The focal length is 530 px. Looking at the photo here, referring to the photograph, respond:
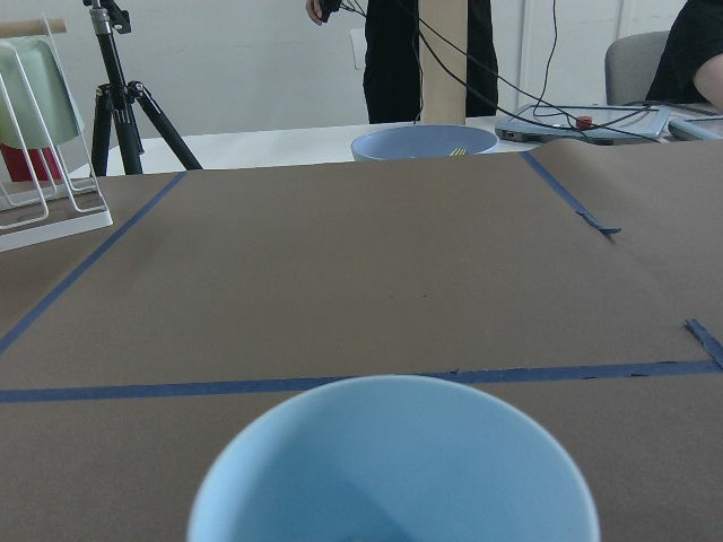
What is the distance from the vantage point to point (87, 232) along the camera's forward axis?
47.7 cm

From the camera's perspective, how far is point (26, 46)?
44.1 centimetres

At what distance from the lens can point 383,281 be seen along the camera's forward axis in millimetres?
361

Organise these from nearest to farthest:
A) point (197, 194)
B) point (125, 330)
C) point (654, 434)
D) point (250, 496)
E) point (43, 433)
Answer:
1. point (250, 496)
2. point (654, 434)
3. point (43, 433)
4. point (125, 330)
5. point (197, 194)

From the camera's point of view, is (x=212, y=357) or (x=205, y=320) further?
(x=205, y=320)

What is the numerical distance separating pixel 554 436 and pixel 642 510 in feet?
0.144

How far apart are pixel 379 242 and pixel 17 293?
0.269 meters

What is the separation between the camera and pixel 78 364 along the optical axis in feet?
0.981

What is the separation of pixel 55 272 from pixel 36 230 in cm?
7.8

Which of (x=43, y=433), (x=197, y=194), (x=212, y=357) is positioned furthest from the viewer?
(x=197, y=194)

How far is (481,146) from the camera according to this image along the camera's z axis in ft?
2.385

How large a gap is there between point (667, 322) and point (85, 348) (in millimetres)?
338

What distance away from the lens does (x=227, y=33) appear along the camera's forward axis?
2.205 meters

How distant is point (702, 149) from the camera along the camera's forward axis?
577mm

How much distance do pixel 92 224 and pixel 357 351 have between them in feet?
1.048

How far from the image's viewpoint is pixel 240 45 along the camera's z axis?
7.315ft

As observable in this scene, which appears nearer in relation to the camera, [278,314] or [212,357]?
[212,357]

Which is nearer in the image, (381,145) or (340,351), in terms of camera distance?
(340,351)

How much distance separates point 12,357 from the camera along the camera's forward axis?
0.309 m

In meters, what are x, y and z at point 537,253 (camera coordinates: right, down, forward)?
(0.127, -0.015, 0.382)

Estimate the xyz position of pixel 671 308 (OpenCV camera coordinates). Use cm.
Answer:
(18.3, 2.1, 31.0)

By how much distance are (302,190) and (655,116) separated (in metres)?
0.807

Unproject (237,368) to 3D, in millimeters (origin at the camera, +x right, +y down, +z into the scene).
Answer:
(-67, 51, 285)
